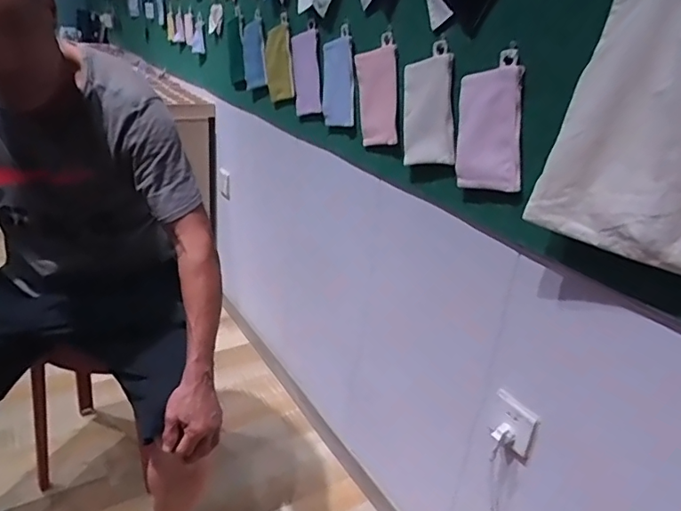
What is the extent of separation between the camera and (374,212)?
116.5 cm

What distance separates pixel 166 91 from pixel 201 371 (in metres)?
1.416

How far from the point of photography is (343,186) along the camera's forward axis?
1.223m

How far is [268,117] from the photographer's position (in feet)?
4.769

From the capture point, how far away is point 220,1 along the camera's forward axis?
1.589 meters

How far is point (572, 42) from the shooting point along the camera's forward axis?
0.702 meters

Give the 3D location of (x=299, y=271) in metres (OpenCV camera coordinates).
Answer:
(-0.121, 0.048, 1.528)

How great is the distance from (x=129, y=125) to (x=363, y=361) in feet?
2.607

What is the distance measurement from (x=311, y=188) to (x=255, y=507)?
81.2 cm

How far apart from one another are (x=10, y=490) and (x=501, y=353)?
119.8 centimetres

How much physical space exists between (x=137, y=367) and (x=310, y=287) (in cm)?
63.4

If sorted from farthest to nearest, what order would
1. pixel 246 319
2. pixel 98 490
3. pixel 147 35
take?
pixel 147 35
pixel 246 319
pixel 98 490

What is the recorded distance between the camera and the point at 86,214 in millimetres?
960

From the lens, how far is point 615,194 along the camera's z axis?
0.621m

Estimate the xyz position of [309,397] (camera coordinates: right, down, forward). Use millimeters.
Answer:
(-88, 409, 1505)

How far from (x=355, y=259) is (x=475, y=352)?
394 mm

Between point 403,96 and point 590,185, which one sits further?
point 403,96

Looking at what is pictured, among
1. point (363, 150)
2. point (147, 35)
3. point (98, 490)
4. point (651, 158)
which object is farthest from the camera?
point (147, 35)

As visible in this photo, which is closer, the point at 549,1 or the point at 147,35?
the point at 549,1

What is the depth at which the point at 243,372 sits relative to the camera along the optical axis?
174.0 centimetres

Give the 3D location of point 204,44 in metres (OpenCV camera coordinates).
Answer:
(-0.455, -0.704, 1.740)

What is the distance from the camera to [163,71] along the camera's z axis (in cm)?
210.7

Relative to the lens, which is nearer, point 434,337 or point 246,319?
point 434,337
